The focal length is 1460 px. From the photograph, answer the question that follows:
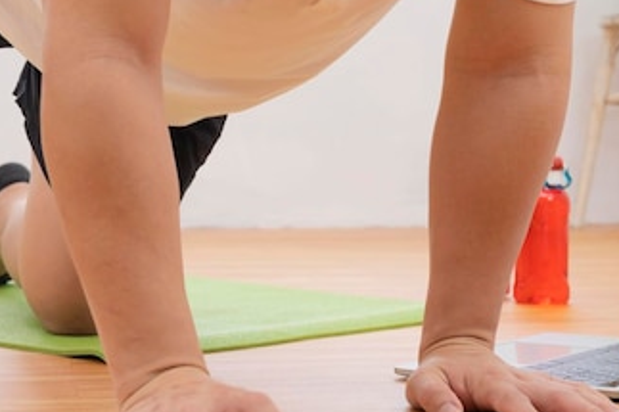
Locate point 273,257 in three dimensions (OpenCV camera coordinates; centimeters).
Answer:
(-7, 10, 277)

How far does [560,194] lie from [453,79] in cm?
92

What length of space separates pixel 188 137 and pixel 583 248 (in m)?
1.54

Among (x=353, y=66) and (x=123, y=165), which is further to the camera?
(x=353, y=66)

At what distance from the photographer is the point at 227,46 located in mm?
1240

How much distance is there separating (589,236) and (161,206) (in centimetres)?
254

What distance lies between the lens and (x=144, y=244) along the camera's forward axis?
2.98 ft

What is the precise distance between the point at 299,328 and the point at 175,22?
0.54 meters

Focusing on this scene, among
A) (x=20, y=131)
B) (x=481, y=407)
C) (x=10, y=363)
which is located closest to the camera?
(x=481, y=407)

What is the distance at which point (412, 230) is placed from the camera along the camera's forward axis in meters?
3.57

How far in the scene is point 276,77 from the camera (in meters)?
1.38

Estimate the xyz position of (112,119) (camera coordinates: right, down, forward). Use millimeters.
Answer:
(-123, -54, 900)

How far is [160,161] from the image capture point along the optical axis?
3.02 feet

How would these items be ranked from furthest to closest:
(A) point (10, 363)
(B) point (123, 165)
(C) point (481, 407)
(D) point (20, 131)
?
(D) point (20, 131) > (A) point (10, 363) > (C) point (481, 407) > (B) point (123, 165)

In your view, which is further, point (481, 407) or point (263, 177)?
point (263, 177)

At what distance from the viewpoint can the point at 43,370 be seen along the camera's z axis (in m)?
1.34

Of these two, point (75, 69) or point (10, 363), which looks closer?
point (75, 69)

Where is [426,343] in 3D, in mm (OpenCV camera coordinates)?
(95, 113, 1205)

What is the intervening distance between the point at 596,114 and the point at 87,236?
2.78 m

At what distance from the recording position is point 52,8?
3.03 ft

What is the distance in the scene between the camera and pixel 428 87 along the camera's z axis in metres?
3.74

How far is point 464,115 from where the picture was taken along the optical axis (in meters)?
1.18

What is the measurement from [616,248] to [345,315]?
139cm
